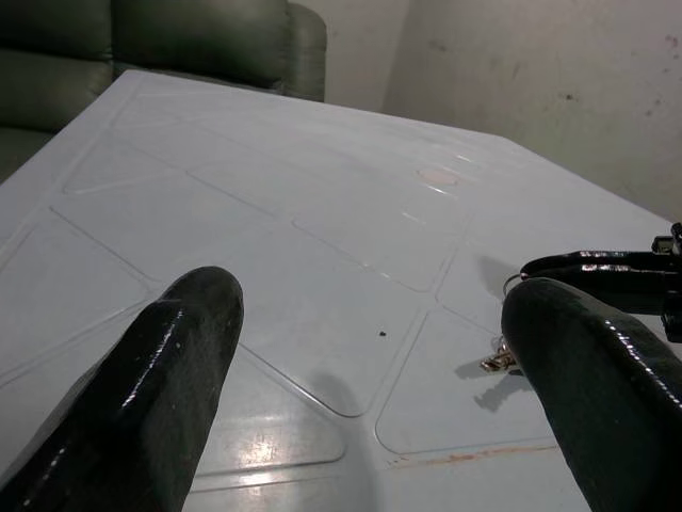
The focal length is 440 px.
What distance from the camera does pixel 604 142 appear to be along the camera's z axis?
98.7 centimetres

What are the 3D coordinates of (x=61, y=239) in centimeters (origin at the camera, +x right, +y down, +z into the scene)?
(-15.1, -0.7, 22.8)

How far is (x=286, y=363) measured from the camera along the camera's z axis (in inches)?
7.13

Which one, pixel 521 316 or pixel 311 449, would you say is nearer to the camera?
pixel 521 316

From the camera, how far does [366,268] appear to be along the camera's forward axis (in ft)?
0.901

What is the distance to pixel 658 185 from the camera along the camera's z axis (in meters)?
0.881

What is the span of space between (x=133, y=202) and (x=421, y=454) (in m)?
0.239

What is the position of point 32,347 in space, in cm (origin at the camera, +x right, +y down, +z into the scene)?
(-11.5, 3.5, 15.8)

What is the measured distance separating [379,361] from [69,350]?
0.124 meters

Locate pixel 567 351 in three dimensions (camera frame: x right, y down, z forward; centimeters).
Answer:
(4.1, 1.8, 7.9)

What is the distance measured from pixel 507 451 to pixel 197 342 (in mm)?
139

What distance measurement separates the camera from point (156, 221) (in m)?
0.269

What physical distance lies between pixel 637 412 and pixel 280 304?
0.570ft

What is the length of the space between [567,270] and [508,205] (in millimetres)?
262

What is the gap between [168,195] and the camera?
309mm

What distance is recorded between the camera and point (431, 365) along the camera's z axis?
202 mm

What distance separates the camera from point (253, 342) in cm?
18.8

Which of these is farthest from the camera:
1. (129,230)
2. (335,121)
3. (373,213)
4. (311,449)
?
(335,121)

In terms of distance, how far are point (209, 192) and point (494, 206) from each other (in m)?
0.299

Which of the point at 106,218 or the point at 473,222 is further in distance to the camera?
the point at 473,222

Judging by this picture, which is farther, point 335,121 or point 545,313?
point 335,121

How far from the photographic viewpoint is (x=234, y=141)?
0.475 meters

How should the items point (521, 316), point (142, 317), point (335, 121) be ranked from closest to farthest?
1. point (142, 317)
2. point (521, 316)
3. point (335, 121)
